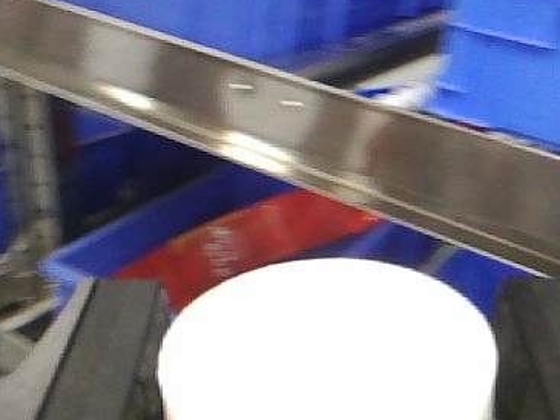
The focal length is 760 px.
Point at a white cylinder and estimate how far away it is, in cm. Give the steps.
Location: (327, 383)
Edge pixels: (161, 388), (491, 388)
Apparent size = 491 - 161 = 330 px
Actual size: about 4.2 cm
Distance = focal length * actual size / apparent size = 760 * 4.2 / 330 = 9.7 cm
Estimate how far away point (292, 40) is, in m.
0.765
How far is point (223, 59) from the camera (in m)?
0.709
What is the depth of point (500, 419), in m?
0.103
